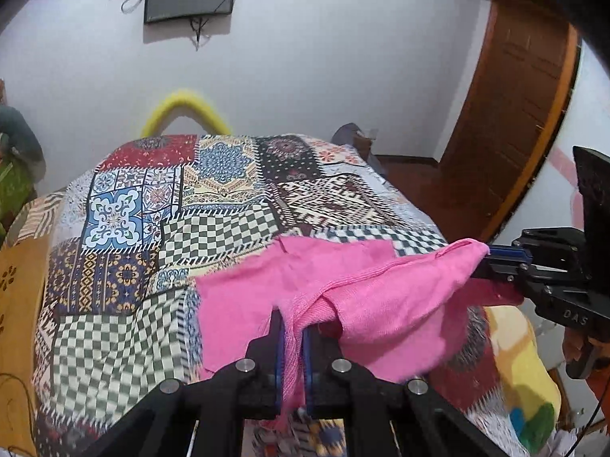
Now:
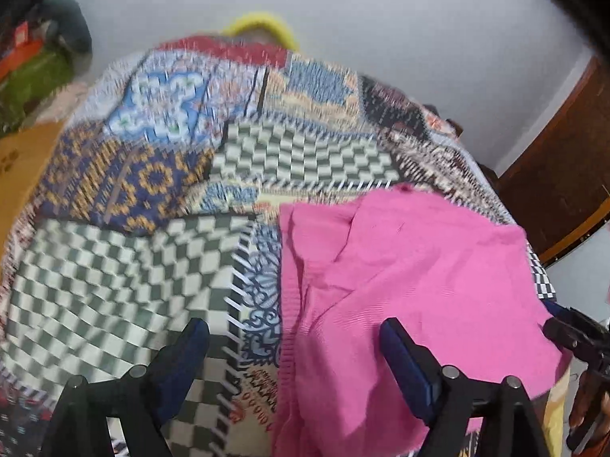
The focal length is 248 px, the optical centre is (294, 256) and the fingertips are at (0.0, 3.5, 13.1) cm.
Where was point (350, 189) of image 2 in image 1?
[245, 249]
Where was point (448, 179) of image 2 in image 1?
[326, 210]
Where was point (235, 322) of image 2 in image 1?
[183, 347]
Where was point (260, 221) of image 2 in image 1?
[189, 289]
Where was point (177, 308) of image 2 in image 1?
[156, 348]
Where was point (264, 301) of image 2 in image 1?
[194, 332]
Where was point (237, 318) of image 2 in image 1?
[184, 345]
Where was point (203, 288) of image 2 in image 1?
[165, 334]
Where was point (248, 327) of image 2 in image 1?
[190, 348]
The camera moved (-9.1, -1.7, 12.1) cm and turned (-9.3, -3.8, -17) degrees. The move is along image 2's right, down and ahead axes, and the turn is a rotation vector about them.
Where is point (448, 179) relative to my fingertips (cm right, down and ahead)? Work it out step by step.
In image 1: (326, 210)
Lens distortion: too large to triangulate
Depth ≈ 24.7 cm
Right of the camera ≈ 18.6 cm
Down from the camera ≈ -9.4 cm
From the fingertips = (right, down, depth) - fingertips = (18.6, -9.4, 24.7) - (0.0, 3.5, 13.1) = (18.6, -12.9, 11.6) cm
Is that point where the fingertips would close? no
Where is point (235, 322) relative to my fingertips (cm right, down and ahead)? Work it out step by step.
In image 1: (183, 347)
Lens distortion: too large to triangulate
Depth ≈ 14.3 cm
Right of the camera ≈ -3.6 cm
Down from the camera ≈ 4.0 cm
From the fingertips = (right, down, depth) - fingertips = (-3.6, 4.0, 14.3) - (0.0, 3.5, 13.1) = (-3.6, 0.5, 1.2) cm
Is that point where the fingertips would close? maybe
